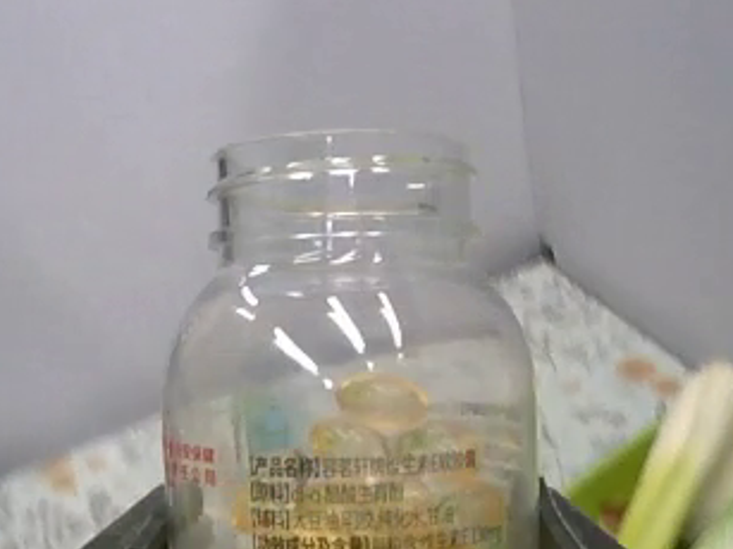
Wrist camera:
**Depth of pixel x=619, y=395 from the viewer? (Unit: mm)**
884mm.

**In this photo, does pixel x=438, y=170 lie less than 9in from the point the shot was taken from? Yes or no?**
Yes.

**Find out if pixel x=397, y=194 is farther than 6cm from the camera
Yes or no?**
Yes.

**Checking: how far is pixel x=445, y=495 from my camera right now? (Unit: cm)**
10.8cm.

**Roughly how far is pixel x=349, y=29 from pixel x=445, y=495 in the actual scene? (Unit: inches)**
35.4in.

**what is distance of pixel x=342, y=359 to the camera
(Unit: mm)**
109mm.

